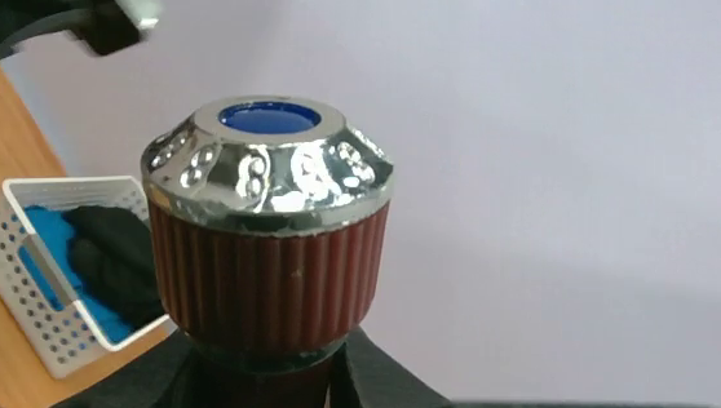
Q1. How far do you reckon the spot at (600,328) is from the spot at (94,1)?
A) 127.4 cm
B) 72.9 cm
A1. B) 72.9 cm

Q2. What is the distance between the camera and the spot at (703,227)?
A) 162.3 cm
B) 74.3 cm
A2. B) 74.3 cm

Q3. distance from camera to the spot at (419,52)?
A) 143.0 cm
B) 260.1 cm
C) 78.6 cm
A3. C) 78.6 cm

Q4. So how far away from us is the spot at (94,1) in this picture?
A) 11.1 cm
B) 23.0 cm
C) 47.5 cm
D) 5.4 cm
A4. B) 23.0 cm

